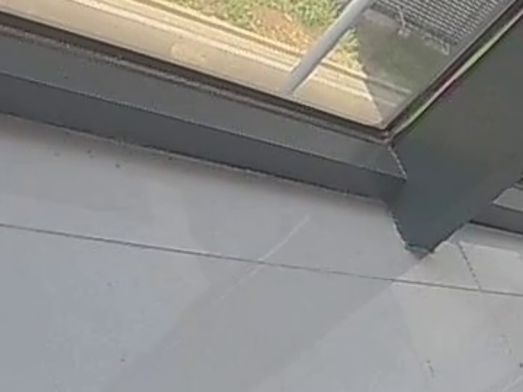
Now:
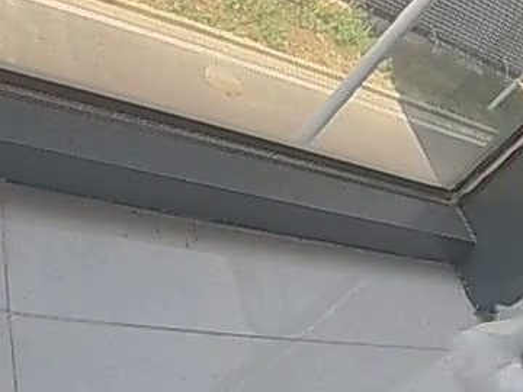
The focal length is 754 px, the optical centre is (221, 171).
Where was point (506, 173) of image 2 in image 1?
[435, 112]
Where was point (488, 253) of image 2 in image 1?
[418, 189]
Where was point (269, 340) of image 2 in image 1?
[196, 256]
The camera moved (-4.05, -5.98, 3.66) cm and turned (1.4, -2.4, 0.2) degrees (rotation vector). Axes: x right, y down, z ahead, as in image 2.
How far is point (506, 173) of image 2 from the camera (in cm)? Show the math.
Match in image 1: (435, 112)
Lens distortion: too large to triangulate
Depth by eye ≈ 96.2 cm
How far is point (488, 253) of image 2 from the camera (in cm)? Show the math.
Match in image 1: (418, 189)
Lens distortion: too large to triangulate
Depth by eye ≈ 96.6 cm
